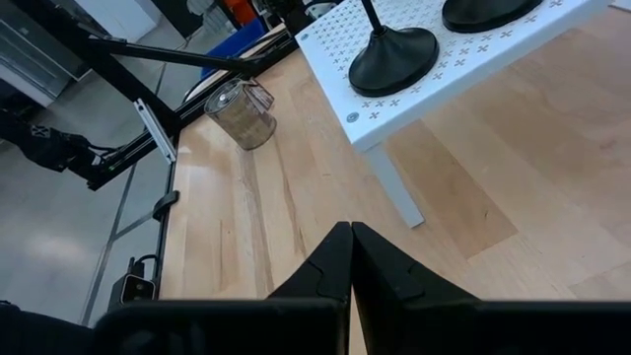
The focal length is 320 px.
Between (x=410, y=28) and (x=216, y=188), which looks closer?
(x=410, y=28)

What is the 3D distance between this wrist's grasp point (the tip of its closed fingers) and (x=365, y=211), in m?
0.24

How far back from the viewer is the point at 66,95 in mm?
5382

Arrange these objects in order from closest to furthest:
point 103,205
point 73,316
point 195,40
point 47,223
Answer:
point 73,316 < point 103,205 < point 47,223 < point 195,40

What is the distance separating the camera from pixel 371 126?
215 mm

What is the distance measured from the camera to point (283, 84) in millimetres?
617

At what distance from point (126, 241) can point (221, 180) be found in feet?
6.77

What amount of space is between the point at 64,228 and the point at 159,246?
10.238 feet

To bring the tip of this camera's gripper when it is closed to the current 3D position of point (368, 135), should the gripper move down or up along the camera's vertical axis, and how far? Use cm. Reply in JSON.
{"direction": "up", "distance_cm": 4.8}

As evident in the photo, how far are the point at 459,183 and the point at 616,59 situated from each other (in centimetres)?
18.9

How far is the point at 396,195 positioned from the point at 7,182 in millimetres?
6050

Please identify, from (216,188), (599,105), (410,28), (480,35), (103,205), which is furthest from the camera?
(103,205)

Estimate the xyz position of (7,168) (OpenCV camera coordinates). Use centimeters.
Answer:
(-457.2, -17.5, 469.0)

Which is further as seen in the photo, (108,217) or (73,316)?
(108,217)

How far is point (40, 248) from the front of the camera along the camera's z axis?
9.307 feet

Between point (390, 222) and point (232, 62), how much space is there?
52.5cm

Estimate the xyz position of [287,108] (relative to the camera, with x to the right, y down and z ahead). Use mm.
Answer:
(-50, -124, 557)

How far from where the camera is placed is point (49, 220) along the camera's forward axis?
3.15m

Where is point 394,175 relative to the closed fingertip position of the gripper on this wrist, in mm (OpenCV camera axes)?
(51, -22, 141)

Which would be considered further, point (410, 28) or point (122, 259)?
point (122, 259)

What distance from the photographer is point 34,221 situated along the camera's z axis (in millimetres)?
3332

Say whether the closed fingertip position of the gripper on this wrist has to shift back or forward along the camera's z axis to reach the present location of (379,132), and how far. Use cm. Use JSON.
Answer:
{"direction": "forward", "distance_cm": 10.6}

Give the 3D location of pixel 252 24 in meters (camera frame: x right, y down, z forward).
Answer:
(-0.456, -1.119, 2.286)

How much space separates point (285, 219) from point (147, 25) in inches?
213.22

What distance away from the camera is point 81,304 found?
2009mm

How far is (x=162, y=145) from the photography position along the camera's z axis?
665 mm

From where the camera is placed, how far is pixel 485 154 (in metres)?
0.32
